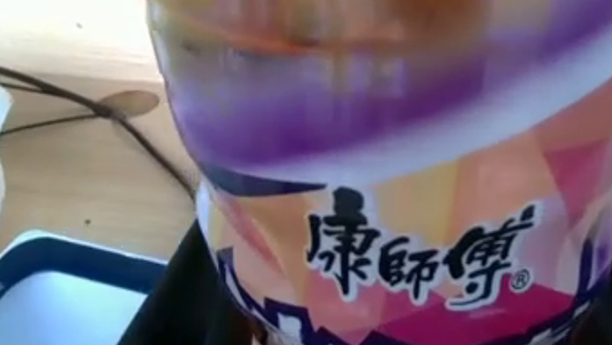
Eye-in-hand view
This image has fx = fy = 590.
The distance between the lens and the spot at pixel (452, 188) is 60 millimeters.
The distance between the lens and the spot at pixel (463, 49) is 53 millimeters.
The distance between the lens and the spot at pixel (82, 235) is 333 millimeters.
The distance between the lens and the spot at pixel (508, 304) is 69 millimeters.
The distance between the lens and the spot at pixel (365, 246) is 64 millimeters.
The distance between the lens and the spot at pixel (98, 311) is 191 millimeters.
